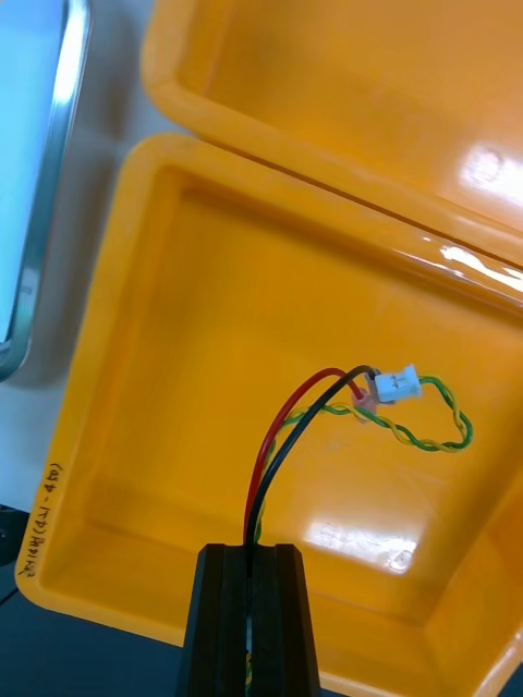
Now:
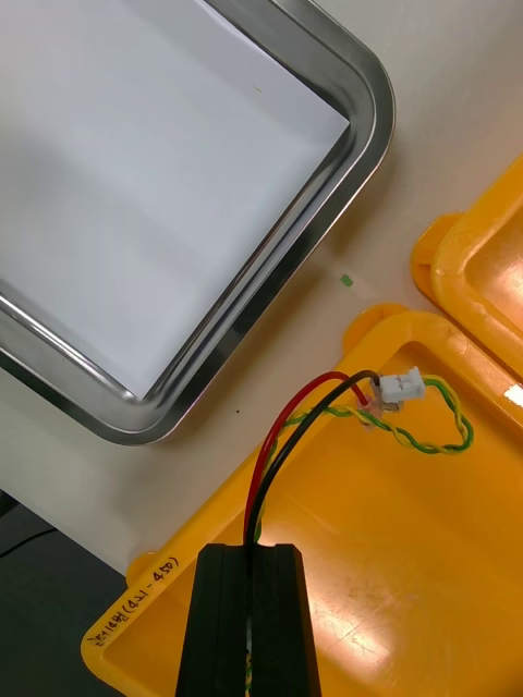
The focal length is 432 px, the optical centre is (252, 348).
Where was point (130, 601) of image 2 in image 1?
[37, 521]
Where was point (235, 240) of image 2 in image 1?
[18, 155]
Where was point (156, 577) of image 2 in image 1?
[48, 488]
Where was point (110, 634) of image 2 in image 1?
[36, 561]
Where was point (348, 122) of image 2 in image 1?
out of view
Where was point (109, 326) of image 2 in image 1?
out of view
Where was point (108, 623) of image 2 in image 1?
[29, 551]
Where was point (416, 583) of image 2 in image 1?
[330, 431]
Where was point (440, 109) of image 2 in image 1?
out of view
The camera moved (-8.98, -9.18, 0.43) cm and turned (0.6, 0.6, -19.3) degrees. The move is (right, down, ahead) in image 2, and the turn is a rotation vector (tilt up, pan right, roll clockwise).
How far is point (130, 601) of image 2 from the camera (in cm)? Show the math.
Match in image 1: (37, 521)
Lens distortion: small
Corrected for the turn = (37, 521) rotated by (-0.6, -0.6, 19.3) degrees = (-16, 445)
Disparity in y = 445 − 601 = -156 px
Pixels from centre = 445 − 348 = 97 px
Depth = (focal length × move down − pixels from centre × move ahead) / disparity = (432 × (-9.18) − 97 × 0.43) / (-156) = (-3965.76 − 41.71) / (-156) = -4007.47 / (-156) = 25.7 cm
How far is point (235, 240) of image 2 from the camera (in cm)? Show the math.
Match in image 1: (18, 155)
Lens distortion: small
Corrected for the turn = (18, 155) rotated by (-0.6, -0.6, 19.3) degrees = (90, 92)
Disparity in y = 92 − 240 = -148 px
Pixels from centre = 92 − 348 = -256 px
Depth = (focal length × move down − pixels from centre × move ahead) / disparity = (432 × (-9.18) − (-256) × 0.43) / (-148) = (-3965.76 − (-110.08)) / (-148) = -3855.68 / (-148) = 26.1 cm
